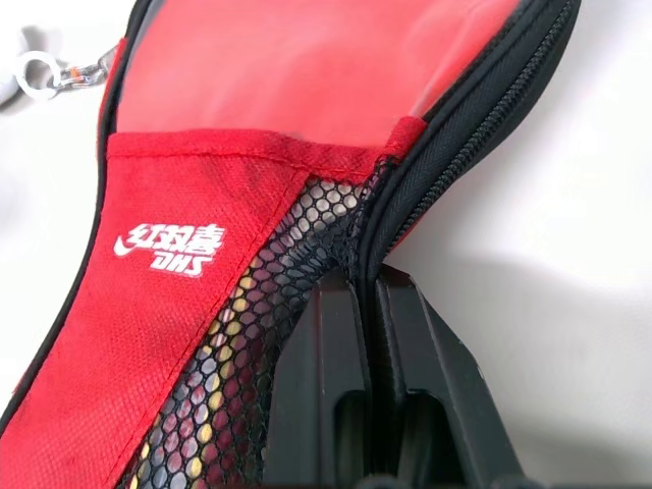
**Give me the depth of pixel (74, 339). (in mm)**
119

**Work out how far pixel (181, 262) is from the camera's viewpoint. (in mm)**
107

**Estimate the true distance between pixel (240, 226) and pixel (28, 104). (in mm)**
207

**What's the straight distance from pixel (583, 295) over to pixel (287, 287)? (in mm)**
75

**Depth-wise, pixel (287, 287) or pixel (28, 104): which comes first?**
pixel (287, 287)

